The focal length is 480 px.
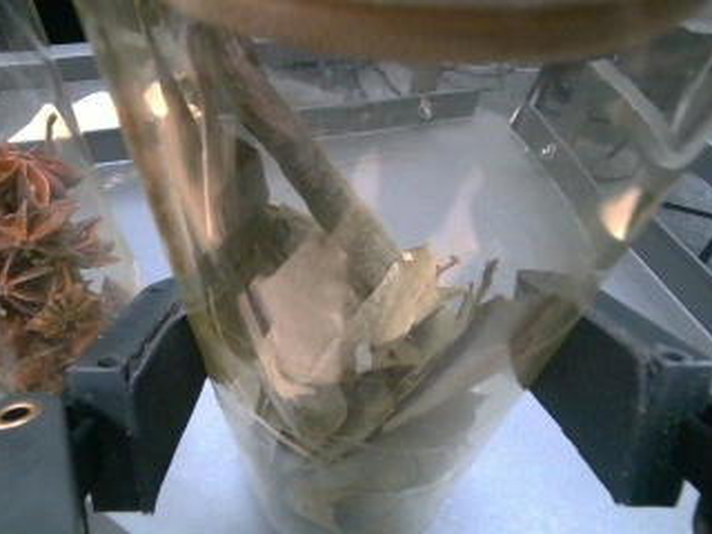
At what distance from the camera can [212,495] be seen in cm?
14.3

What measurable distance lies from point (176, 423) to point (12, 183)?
0.234ft

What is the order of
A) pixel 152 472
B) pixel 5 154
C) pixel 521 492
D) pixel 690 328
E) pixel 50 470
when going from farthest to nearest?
pixel 690 328 > pixel 521 492 > pixel 5 154 > pixel 152 472 > pixel 50 470

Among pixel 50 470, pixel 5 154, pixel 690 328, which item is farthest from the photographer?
pixel 690 328

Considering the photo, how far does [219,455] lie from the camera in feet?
0.49

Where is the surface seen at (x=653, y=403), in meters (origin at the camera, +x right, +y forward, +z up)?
(0.041, 0.070, -0.019)

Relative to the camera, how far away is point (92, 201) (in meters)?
0.12

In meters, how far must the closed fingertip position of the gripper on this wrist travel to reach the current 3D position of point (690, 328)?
0.16

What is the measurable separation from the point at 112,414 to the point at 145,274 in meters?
0.15

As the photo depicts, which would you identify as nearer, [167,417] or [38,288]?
[167,417]

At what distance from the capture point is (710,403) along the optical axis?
72 mm

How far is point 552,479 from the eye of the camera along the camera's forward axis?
157 millimetres

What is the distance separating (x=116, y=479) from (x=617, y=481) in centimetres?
7.5

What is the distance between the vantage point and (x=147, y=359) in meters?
0.07

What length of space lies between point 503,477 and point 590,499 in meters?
0.03

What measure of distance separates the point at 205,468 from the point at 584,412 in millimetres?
114

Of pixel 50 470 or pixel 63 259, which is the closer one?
pixel 50 470

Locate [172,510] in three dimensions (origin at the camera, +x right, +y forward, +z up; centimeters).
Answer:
(-5.5, 13.9, -7.3)

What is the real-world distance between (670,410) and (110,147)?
0.26 meters

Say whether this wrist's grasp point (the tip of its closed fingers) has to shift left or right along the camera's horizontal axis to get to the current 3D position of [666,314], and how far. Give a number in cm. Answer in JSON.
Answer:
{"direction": "right", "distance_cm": 12.6}

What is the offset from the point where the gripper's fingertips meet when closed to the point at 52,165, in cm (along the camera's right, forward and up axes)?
(-7.5, 0.1, 3.4)

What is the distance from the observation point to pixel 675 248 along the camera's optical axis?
0.697 feet

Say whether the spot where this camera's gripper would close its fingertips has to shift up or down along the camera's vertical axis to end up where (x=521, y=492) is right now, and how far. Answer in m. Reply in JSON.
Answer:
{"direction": "down", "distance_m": 0.062}

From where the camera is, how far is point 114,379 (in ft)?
0.21

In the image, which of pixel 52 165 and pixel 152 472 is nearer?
pixel 152 472

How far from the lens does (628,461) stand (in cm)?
7.4

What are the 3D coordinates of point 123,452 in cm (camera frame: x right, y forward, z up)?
(-3.3, 6.6, -2.7)
